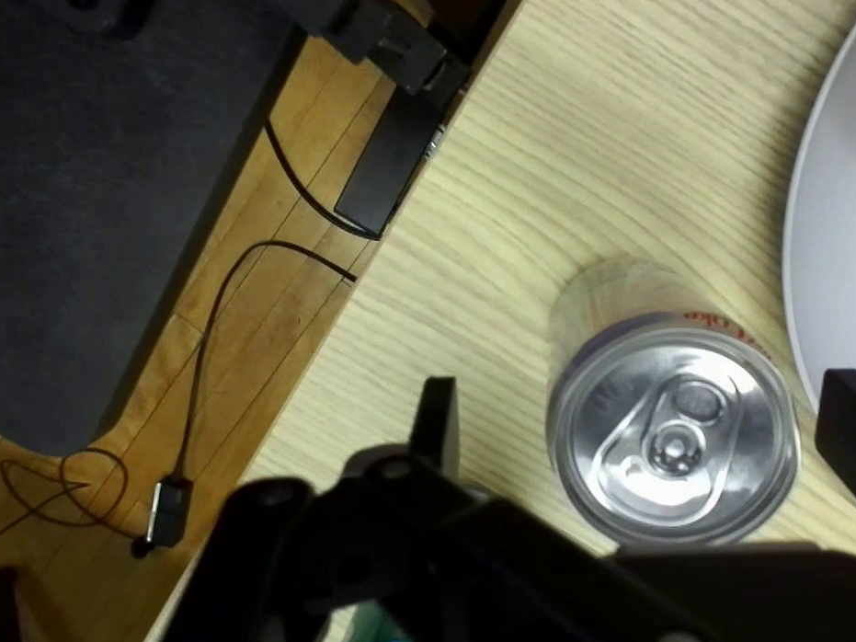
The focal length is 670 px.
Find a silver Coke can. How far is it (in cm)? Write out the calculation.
Position in the image: (672, 421)
Edge pixels: (548, 401), (791, 401)
Apparent size = 791 - 548 = 243 px
Actual size ~ 5.3 cm
Depth = focal length * actual size / apparent size = 670 * 5.3 / 243 = 14.6 cm
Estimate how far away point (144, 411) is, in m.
1.091
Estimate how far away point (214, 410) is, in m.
1.086
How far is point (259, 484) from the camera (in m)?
0.108
